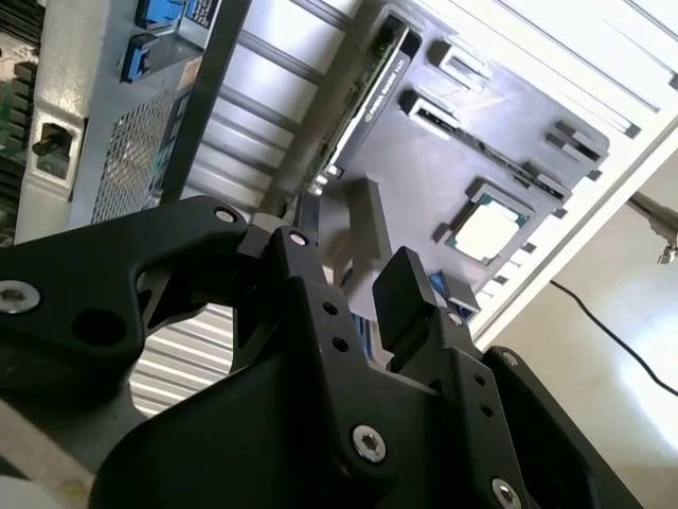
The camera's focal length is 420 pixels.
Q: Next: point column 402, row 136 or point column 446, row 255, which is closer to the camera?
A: point column 402, row 136
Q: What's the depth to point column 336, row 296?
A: about 93 mm
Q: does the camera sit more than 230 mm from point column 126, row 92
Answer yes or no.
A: no
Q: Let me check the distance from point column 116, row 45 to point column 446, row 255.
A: about 295 mm
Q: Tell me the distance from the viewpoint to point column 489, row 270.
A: about 382 mm
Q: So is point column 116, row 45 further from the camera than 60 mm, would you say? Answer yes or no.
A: yes
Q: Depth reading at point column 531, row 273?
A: about 391 mm
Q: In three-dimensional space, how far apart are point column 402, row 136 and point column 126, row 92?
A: about 200 mm
